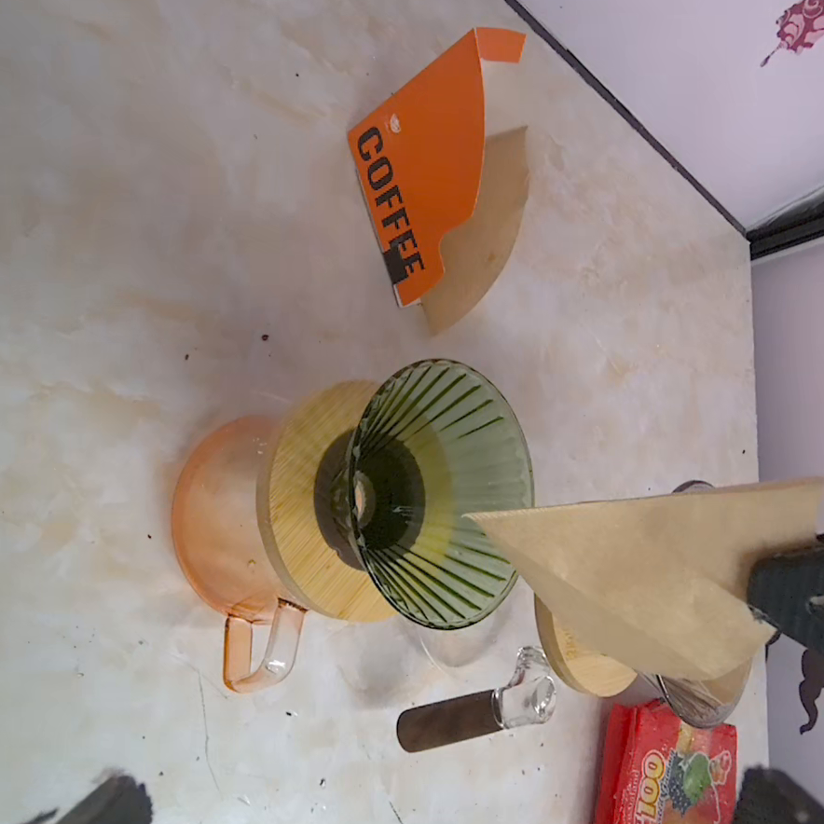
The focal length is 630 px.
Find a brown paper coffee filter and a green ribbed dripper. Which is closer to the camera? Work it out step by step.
Brown paper coffee filter: pixel (637, 569), depth ≈ 18.6 cm
Green ribbed dripper: pixel (438, 448), depth ≈ 27.8 cm
Compare the depths: 18.6 < 27.8
Answer: brown paper coffee filter
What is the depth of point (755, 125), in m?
0.741
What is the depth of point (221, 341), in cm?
34.2
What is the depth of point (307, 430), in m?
0.258
